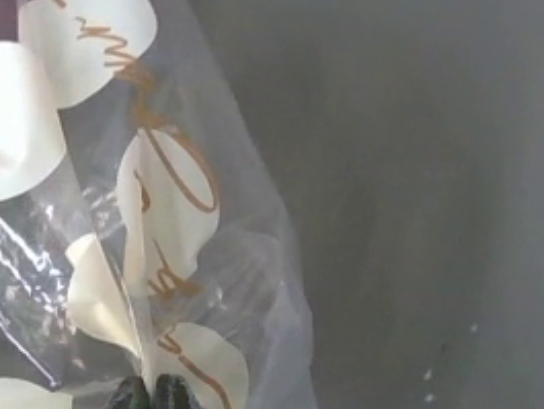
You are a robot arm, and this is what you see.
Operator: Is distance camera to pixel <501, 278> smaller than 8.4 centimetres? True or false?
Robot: false
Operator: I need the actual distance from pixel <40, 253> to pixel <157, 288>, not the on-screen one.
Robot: About 2.0 centimetres, straight-line.
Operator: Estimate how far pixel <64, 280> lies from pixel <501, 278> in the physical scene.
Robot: It comes to 10.4 centimetres.
